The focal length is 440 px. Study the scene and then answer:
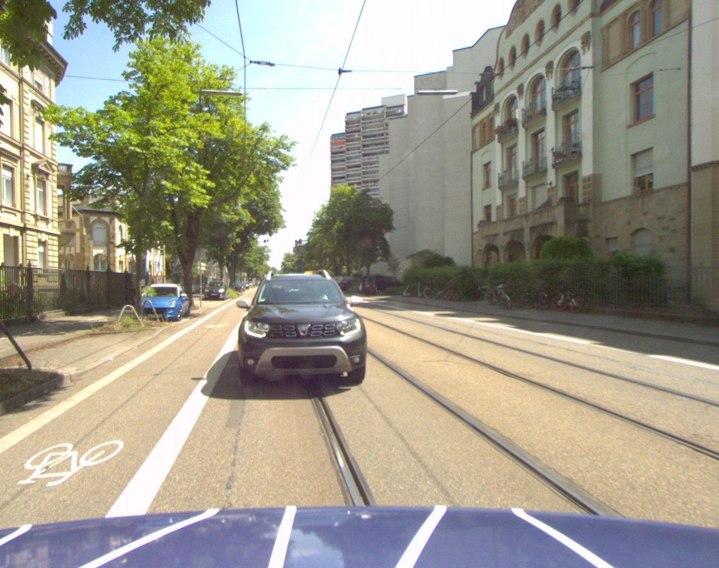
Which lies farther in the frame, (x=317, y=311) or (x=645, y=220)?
(x=645, y=220)

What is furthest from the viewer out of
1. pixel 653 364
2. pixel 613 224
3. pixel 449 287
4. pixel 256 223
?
pixel 256 223

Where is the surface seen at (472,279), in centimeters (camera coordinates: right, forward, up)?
(637, 2782, 29)

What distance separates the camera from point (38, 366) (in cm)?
777

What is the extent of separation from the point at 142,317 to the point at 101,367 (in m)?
6.24

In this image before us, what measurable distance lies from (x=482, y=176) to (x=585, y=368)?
106 ft

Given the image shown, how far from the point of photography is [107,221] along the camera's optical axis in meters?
37.7

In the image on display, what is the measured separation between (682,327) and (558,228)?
1281 cm

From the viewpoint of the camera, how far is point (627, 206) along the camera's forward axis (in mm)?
24163

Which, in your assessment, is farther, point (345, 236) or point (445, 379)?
point (345, 236)

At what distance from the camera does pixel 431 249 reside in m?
54.2

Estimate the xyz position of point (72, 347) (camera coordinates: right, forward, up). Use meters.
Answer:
(-7.53, 10.44, -1.65)

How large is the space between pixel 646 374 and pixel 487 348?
119 inches

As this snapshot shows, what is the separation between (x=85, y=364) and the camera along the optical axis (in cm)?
839

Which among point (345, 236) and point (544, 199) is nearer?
point (544, 199)

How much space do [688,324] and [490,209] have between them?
25536 mm

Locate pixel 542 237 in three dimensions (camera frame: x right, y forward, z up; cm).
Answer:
(1022, 2765, 266)

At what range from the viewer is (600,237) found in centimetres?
2560

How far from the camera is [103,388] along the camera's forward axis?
21.9 feet

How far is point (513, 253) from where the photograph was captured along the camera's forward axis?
111 feet

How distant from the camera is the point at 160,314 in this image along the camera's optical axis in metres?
15.8

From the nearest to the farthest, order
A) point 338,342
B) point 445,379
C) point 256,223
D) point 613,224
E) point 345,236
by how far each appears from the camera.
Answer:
point 338,342 → point 445,379 → point 613,224 → point 256,223 → point 345,236

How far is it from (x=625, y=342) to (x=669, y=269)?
1248cm
